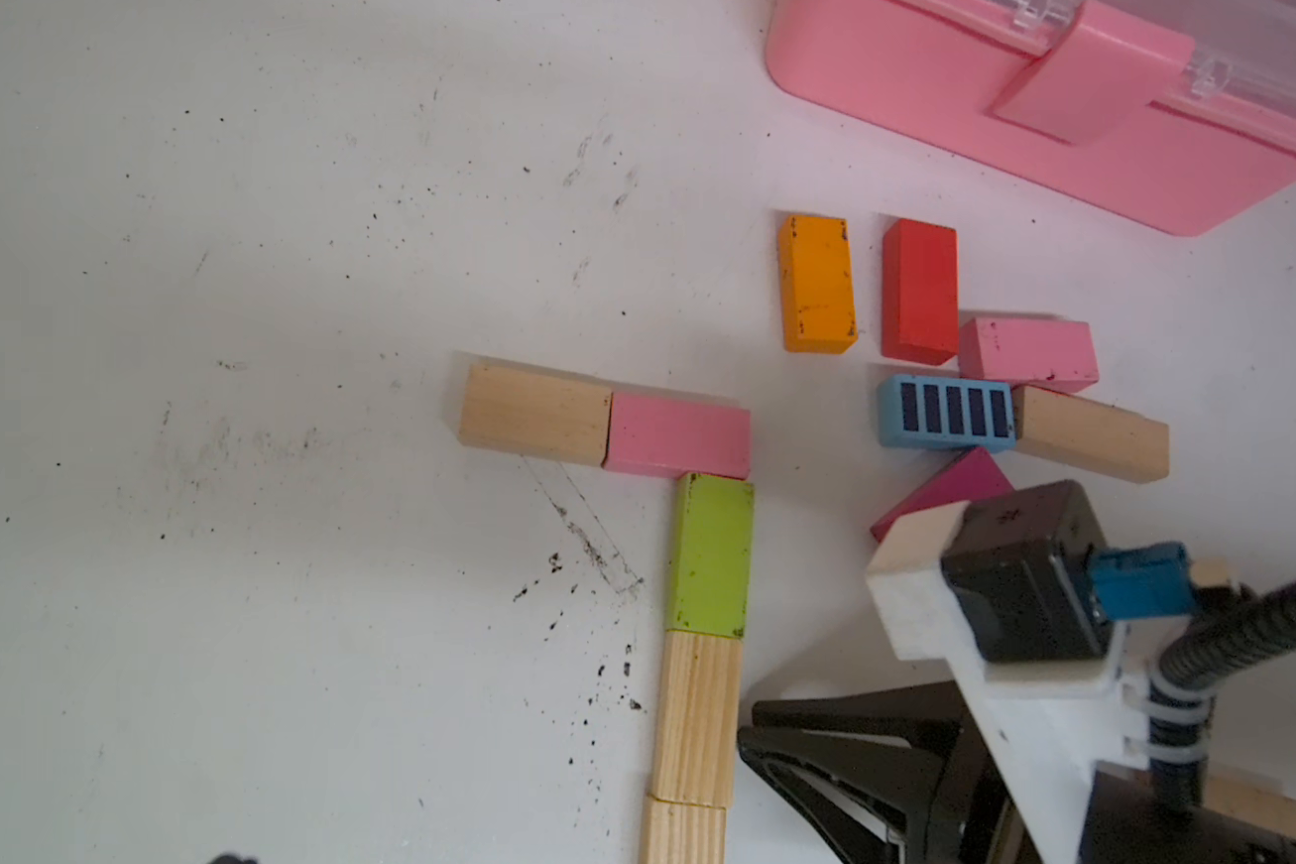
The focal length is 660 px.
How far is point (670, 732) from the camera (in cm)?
25.0
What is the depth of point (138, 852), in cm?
23.0
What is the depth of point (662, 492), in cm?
28.0
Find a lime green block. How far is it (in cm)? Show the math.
Location: (714, 500)
Edges: (706, 634), (716, 477)
Apparent size = sqrt((716 - 706)**2 + (634 - 477)**2) = 157 px
Physical size ~ 5.9 cm
Distance from the camera = focal length * physical size / apparent size = 660 * 5.9 / 157 = 24.8 cm
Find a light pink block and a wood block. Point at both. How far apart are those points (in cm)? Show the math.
Light pink block: at (1018, 351), depth ~ 30.3 cm
Wood block: at (529, 413), depth ~ 26.6 cm
Gap across the image ~ 22.3 cm
Depth gap = 30.3 - 26.6 = 3.7 cm
Total distance = sqrt(gap across the image**2 + depth gap**2) = sqrt(22.3**2 + 3.7**2) = 22.6 cm
